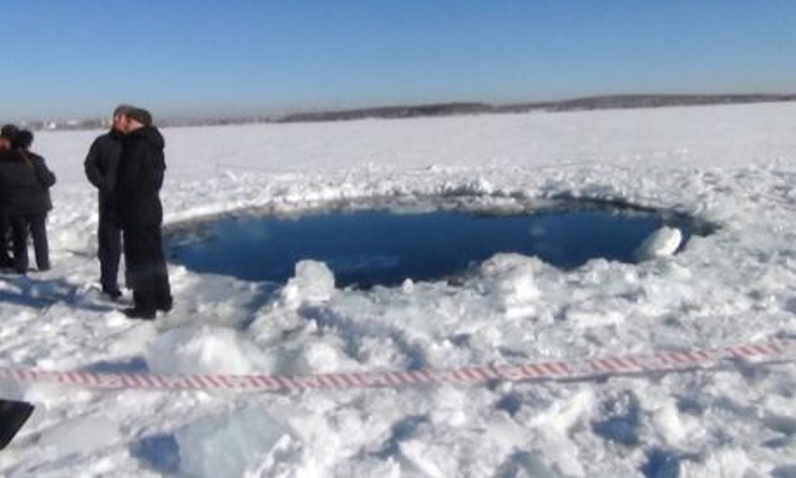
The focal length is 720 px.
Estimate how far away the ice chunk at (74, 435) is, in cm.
336.3
